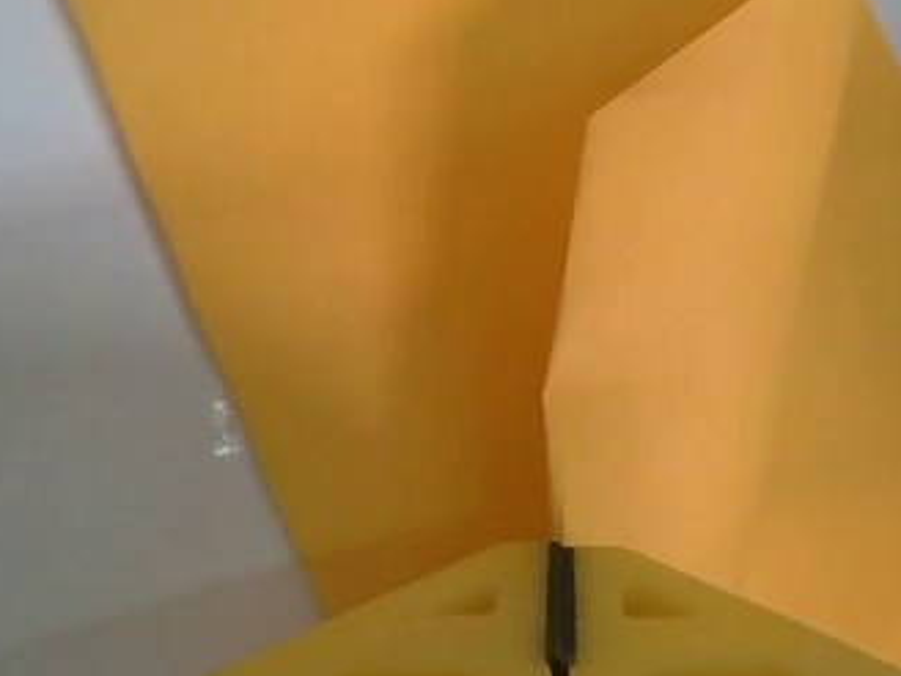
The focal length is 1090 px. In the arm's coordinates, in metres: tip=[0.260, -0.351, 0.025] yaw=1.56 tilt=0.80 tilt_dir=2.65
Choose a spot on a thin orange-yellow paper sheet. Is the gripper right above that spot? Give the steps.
Thin orange-yellow paper sheet: at (396, 81)
Spot straight below the gripper: (488, 579)
Gap right in the image ~ -0.013 m
Gap up in the image ~ 0.050 m
Image right, in the arm's axes = (cos(yaw), sin(yaw)) = (cos(1.56), sin(1.56)) = (0.011, 1.000)
Image up, in the arm's axes = (-sin(yaw), cos(yaw)) = (-1.000, 0.011)
Move = gap right * image right + gap up * image up = -0.013 * (0.011, 1.000) + 0.050 * (-1.000, 0.011) = (-0.050, -0.012) m
Target = tip + move = (0.260, -0.351) + (-0.050, -0.012) = (0.210, -0.363) m
Length of the move = sqrt((-0.050)**2 + (-0.012)**2) = 0.051 m
Lined up (within 0.02 m)? 0.051 >= 0.02, so no
